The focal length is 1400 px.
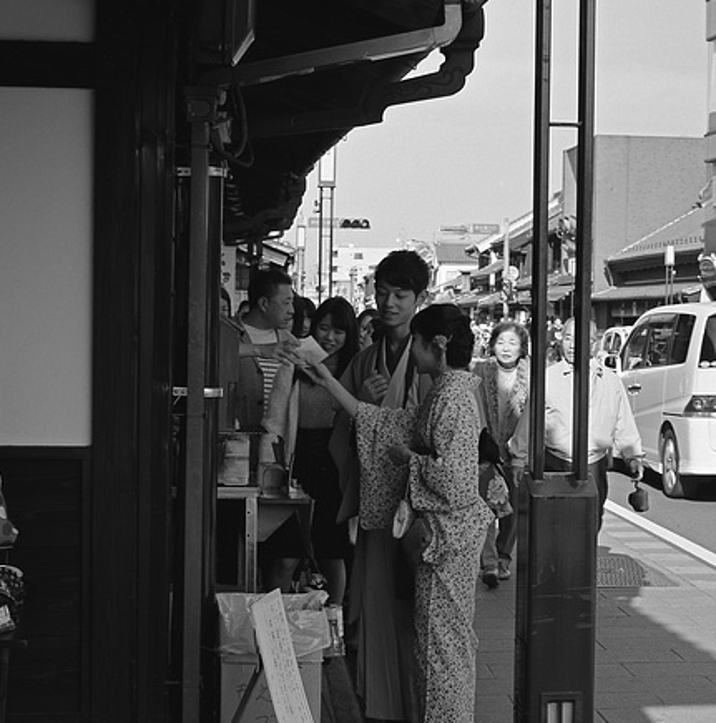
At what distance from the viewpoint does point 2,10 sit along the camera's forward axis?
4.39 meters

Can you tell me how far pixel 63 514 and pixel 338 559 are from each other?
294cm

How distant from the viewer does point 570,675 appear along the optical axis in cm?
440

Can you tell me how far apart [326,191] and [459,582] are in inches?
1465

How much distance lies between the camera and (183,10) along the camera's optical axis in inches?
177

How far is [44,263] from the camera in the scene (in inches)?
174

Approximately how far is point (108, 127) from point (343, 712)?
121 inches

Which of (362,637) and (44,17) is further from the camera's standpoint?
(362,637)

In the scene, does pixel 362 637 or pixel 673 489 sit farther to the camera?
pixel 673 489

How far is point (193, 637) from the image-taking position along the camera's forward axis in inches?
189

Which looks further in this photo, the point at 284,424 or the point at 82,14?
the point at 284,424

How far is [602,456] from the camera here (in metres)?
8.68

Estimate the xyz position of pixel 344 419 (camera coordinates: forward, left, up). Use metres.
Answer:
(6.27, 0.06, -0.26)

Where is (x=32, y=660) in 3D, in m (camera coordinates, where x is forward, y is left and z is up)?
(4.42, 1.02, -0.94)

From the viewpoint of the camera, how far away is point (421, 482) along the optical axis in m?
5.35

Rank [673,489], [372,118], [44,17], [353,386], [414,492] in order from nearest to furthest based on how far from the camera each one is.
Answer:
1. [44,17]
2. [414,492]
3. [353,386]
4. [372,118]
5. [673,489]

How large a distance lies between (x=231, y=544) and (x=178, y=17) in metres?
2.78

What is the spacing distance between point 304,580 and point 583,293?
2.66m

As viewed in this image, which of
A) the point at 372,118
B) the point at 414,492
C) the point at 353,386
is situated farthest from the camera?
the point at 372,118

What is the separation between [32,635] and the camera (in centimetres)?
442

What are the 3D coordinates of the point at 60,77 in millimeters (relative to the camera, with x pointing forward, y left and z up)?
(4391, 933, 891)

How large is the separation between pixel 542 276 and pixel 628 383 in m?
11.6

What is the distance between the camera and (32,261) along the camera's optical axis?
441 centimetres
